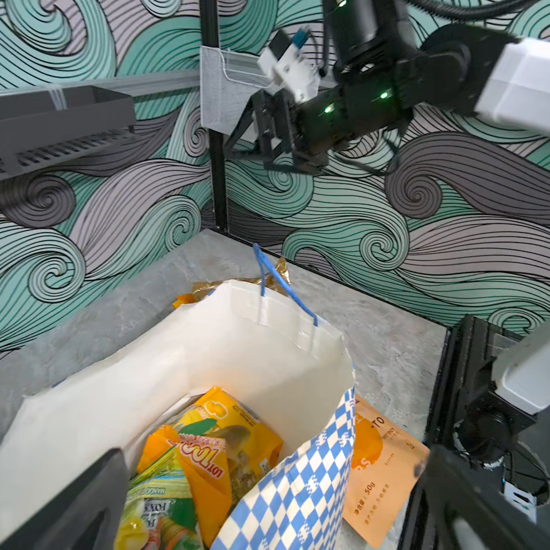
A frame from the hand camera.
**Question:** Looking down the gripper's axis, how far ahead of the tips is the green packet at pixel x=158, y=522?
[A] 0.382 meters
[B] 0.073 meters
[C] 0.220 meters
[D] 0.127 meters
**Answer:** [D] 0.127 meters

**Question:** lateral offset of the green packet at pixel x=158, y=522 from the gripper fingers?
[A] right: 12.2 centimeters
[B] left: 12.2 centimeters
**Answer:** [B] left: 12.2 centimeters

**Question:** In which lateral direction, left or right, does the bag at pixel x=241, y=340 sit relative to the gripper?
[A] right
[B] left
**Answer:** [B] left

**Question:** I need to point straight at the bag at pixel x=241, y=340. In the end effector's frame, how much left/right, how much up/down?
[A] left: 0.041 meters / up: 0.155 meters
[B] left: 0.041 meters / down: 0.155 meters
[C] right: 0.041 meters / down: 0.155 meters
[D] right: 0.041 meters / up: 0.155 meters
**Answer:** [B] left: 0.041 meters / down: 0.155 meters

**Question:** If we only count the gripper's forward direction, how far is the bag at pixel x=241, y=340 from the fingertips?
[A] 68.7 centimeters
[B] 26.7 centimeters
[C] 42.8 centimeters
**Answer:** [B] 26.7 centimeters

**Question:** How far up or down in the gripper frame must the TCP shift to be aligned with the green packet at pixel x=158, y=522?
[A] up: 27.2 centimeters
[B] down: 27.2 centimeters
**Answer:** [B] down: 27.2 centimeters

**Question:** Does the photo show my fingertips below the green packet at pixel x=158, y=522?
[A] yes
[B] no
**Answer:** [B] no

